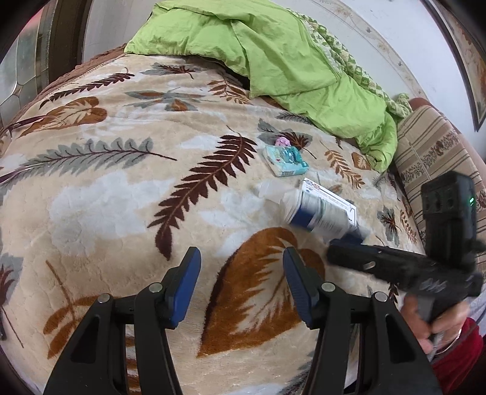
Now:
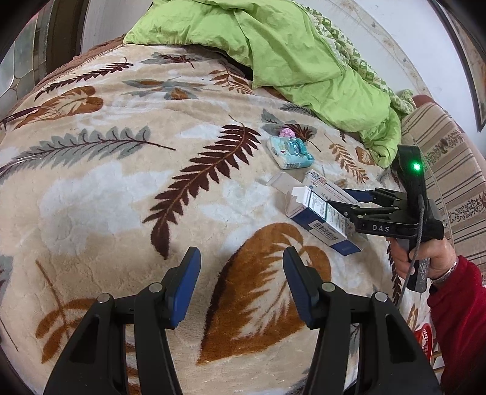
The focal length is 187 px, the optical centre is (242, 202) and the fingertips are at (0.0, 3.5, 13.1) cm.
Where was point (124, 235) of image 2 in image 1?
[130, 239]
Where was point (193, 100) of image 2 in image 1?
[192, 112]
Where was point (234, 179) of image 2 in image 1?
[231, 187]
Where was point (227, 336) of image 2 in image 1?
[225, 331]
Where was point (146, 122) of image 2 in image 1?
[148, 133]
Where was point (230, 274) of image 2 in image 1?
[227, 274]
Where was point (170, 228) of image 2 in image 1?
[172, 232]
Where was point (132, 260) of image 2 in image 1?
[137, 261]
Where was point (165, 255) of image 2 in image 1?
[167, 256]
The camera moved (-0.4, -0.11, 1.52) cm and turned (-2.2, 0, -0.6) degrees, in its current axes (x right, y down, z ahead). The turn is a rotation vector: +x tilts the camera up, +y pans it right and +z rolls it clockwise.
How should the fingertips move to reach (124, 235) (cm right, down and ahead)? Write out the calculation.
Same point in image 1: (130, 239)
Lens distortion: too large to triangulate
Depth by eye ≈ 12.5 cm
Right of the camera ≈ -9.4 cm
Down from the camera ≈ 2.7 cm
Offset = (right, down, depth) - fingertips = (-9.4, 2.7, 12.5) - (0.0, 3.5, 13.1) = (-9.4, -0.8, -0.6) cm
Is that point where the fingertips would close? no
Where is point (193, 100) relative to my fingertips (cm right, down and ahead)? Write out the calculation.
Same point in image 1: (192, 112)
Lens distortion: too large to triangulate
Depth by eye ≈ 25.6 cm
Right of the camera ≈ -7.7 cm
Down from the camera ≈ -16.0 cm
Offset = (right, down, depth) - fingertips = (-7.7, -16.0, 25.6) - (0.0, 3.5, 13.1) = (-7.7, -19.5, 12.5) cm
Is that point where the fingertips would close? no
